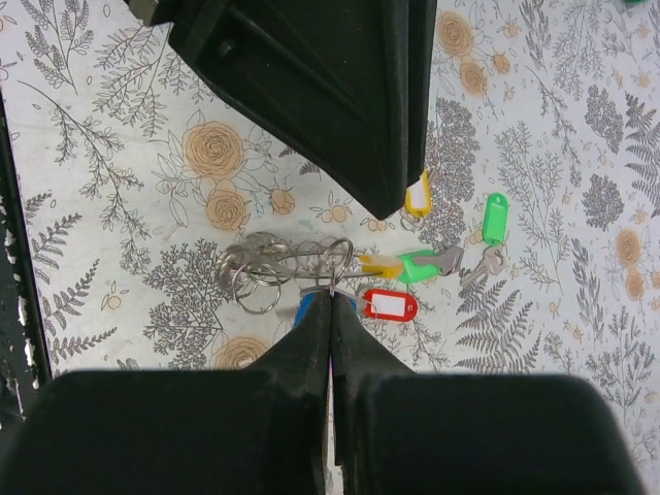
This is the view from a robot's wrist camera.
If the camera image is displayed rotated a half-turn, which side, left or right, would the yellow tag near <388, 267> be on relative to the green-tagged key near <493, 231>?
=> Right
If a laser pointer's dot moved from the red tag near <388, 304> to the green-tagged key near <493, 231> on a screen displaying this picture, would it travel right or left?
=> Right
